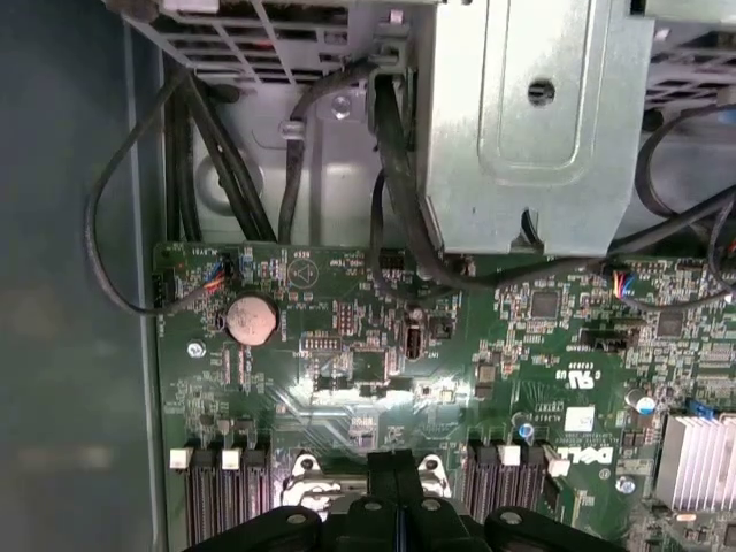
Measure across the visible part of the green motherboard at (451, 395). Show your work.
True size ≈ 22.7 cm
Opposite edges: (159, 367), (666, 416)
Apparent size = sqrt((666 - 159)^2 + (416 - 367)^2) = 509 px
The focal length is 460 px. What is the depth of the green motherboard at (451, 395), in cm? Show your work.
Depth = focal length * true size / apparent size = 460 * 22.7 / 509 = 20.5 cm
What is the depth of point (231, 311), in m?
0.182
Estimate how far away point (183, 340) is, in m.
0.190
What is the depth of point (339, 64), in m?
0.148
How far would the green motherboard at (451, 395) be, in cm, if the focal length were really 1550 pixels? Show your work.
Depth = focal length * true size / apparent size = 1550 * 22.7 / 509 = 69.1 cm
